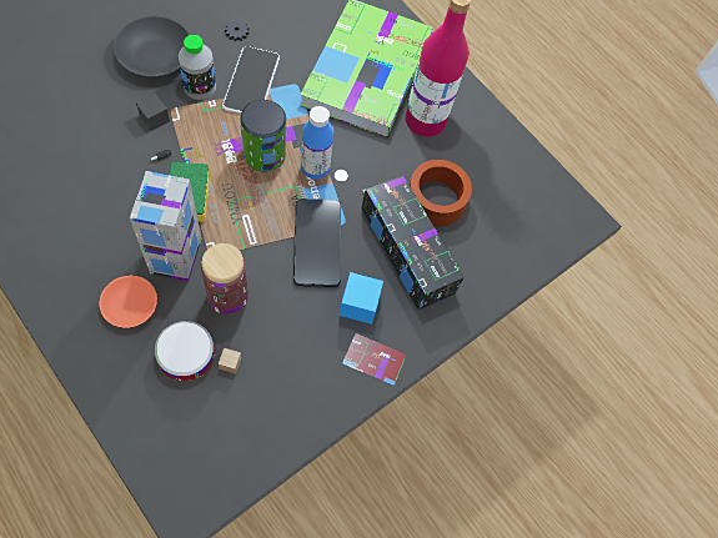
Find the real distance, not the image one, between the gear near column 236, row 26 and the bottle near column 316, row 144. 0.37 metres.
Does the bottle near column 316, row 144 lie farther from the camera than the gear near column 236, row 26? No.
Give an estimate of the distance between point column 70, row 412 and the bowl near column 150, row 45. 0.87 metres.
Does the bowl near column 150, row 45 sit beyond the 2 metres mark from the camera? No.
